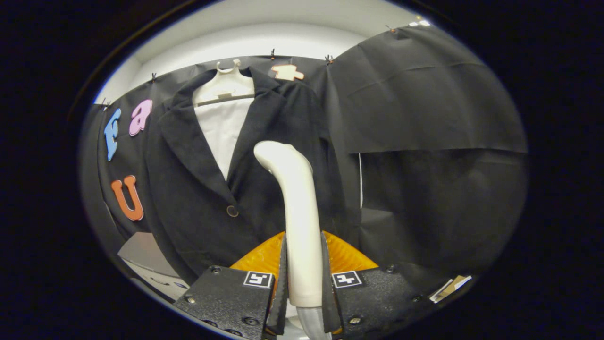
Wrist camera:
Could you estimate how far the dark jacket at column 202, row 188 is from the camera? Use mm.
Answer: approx. 202 millimeters
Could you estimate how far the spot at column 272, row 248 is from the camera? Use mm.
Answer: approx. 103 millimeters
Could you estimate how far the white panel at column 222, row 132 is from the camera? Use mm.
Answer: approx. 228 millimeters
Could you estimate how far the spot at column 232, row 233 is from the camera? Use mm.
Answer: approx. 217 millimeters
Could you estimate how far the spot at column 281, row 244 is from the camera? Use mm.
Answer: approx. 110 millimeters
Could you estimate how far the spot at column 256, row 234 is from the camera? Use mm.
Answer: approx. 235 millimeters
